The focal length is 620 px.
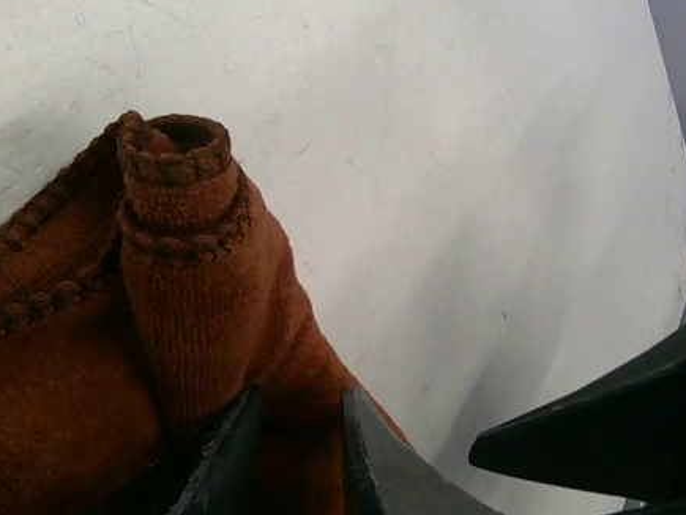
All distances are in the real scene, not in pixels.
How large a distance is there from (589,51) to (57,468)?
0.34 m

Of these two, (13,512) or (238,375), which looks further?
(238,375)

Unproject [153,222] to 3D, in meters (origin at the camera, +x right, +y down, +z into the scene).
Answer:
(-0.033, -0.006, 0.108)

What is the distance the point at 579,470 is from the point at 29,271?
7.10 inches

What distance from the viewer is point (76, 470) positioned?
107 mm

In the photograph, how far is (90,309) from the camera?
0.378 feet

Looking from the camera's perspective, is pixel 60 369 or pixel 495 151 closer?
pixel 60 369

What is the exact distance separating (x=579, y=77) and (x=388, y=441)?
28.9cm

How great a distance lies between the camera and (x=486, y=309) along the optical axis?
0.25m

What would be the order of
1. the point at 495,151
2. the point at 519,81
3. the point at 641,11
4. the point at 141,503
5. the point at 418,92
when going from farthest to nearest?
the point at 641,11 > the point at 519,81 > the point at 495,151 > the point at 418,92 > the point at 141,503

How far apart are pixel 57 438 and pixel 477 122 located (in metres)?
0.20

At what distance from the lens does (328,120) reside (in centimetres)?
19.1

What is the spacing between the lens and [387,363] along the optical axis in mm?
199

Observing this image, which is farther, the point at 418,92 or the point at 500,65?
the point at 500,65

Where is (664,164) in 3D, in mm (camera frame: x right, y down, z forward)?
(223, -64, 431)

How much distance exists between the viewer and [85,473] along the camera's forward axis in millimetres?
109

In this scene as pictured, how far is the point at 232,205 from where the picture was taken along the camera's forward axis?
11.3cm

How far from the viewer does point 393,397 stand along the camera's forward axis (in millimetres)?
200

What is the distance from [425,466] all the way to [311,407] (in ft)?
0.19

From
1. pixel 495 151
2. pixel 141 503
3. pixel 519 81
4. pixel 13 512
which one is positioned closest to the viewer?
pixel 141 503

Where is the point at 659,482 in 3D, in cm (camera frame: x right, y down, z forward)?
(10.5, 7.5, 20.0)

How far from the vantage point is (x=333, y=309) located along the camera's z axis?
0.18m
